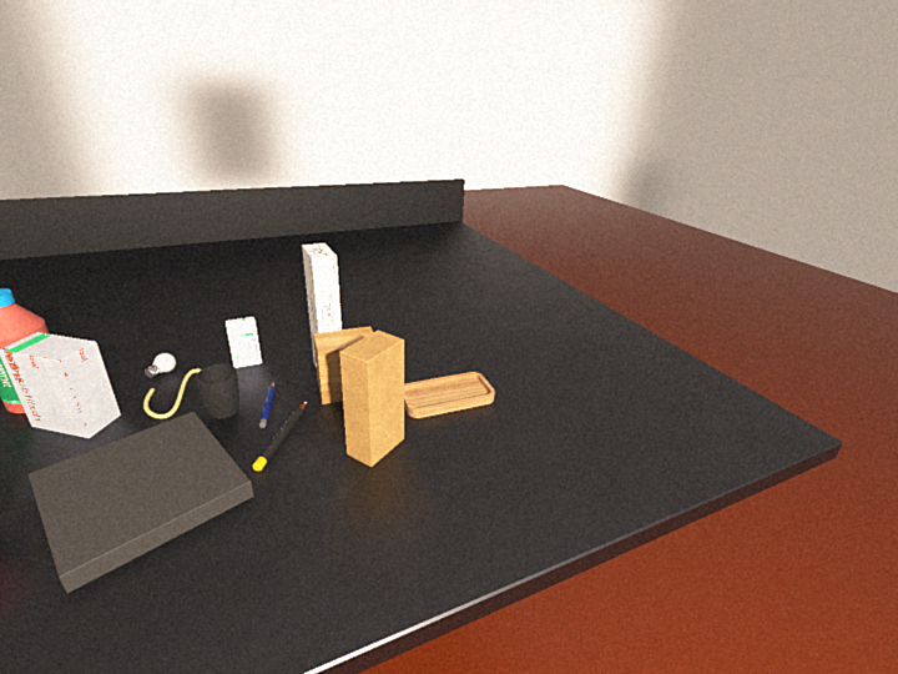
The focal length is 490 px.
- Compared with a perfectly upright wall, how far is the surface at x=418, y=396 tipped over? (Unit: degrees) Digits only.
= 90
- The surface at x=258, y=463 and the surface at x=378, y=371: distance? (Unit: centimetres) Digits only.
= 18
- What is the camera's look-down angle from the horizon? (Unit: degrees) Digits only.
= 28
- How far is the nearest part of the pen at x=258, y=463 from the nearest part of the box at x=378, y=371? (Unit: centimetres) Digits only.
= 8
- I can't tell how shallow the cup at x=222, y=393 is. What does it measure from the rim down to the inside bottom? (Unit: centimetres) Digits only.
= 5
